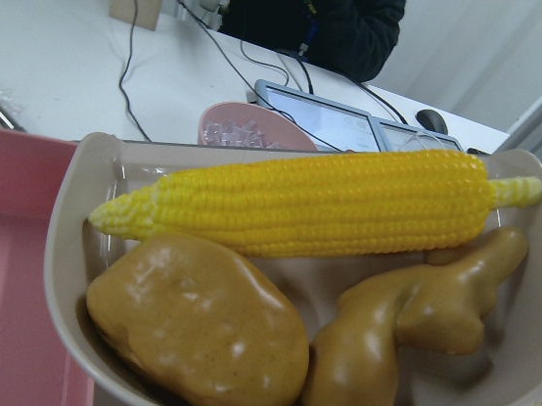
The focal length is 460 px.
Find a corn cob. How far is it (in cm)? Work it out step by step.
Position in the image: (346, 204)
Opposite edges: (90, 220), (541, 192)
Size in pixels = sqrt((541 - 90)**2 + (220 - 192)**2) = 452 px
Actual size ~ 21.2 cm
Distance from the camera = focal length * actual size / size in pixels = 460 * 21.2 / 452 = 21.6 cm
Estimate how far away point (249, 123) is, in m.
0.72
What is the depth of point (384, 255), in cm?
23.5
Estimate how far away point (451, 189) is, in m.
0.20
